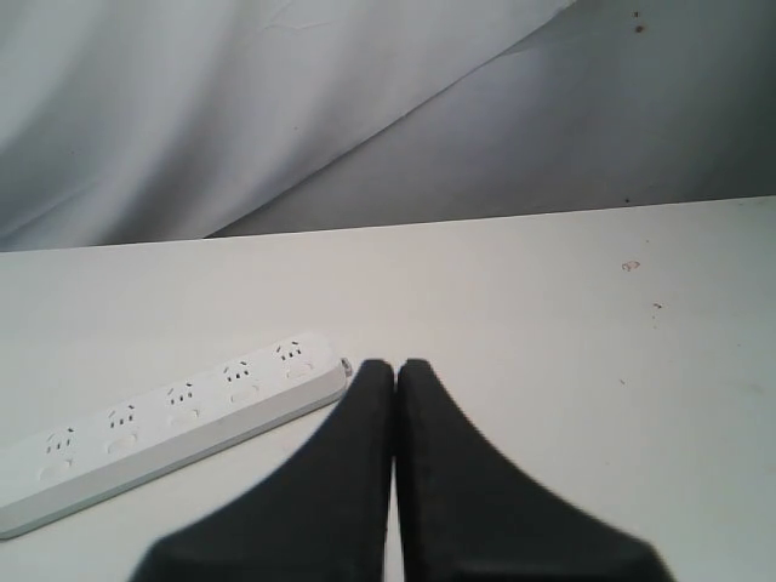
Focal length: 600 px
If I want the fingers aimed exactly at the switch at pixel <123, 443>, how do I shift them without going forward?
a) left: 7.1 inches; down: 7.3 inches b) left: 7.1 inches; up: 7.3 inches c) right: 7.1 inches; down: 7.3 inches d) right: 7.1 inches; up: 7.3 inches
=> a
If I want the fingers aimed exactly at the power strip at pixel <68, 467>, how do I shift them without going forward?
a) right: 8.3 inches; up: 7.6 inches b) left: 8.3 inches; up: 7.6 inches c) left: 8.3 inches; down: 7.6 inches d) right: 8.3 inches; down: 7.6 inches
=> c
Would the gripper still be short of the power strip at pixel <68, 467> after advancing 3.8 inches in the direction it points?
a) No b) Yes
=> b
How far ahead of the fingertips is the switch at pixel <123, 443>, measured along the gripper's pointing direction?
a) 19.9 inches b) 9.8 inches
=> b
